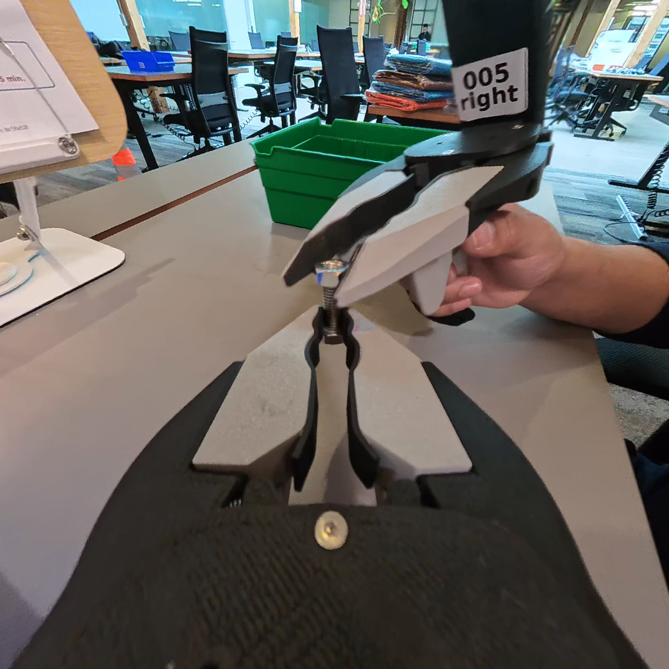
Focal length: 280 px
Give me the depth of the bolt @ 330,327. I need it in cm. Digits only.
13.1
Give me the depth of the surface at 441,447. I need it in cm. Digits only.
6.8
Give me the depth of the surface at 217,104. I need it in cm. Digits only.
254.4
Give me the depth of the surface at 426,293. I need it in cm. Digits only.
14.2
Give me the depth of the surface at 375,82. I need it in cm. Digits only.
146.8
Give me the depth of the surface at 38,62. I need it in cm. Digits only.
22.3
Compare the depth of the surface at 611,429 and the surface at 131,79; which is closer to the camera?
surface at 611,429
